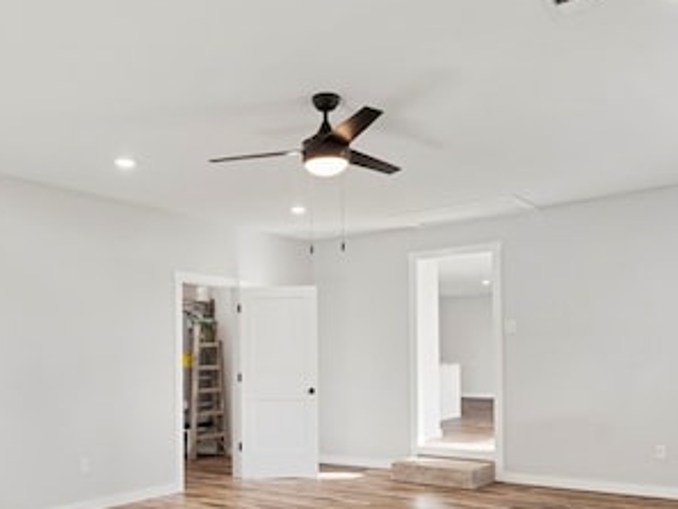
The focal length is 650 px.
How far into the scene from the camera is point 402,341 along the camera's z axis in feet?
24.8

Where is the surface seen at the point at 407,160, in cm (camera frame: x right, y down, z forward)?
(51, -67, 510)

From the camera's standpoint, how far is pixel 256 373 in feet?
23.6

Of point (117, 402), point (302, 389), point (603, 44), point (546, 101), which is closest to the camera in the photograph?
point (603, 44)

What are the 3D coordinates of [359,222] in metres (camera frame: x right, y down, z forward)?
(0.22, -0.31, 7.30)

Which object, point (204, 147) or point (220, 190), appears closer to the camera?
point (204, 147)

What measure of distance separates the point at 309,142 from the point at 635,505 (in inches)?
168

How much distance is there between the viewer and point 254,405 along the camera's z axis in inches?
279

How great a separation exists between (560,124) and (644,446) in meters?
3.30

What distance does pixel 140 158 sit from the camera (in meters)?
4.90

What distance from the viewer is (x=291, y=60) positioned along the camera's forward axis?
134 inches

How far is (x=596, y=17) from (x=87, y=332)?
457 cm

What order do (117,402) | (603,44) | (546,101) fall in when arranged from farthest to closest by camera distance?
(117,402), (546,101), (603,44)

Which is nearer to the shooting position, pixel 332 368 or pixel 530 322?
pixel 530 322

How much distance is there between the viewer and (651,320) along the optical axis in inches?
238

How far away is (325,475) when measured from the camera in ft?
22.9

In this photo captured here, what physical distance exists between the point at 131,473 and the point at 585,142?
4.74 metres

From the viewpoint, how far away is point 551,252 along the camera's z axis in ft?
21.9

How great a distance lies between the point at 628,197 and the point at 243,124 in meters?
3.91

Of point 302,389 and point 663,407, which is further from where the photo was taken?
point 302,389

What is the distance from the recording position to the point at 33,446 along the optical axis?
5088mm

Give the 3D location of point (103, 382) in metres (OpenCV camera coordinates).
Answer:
(-2.14, 1.17, 5.73)

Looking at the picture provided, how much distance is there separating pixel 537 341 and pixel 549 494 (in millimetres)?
1518
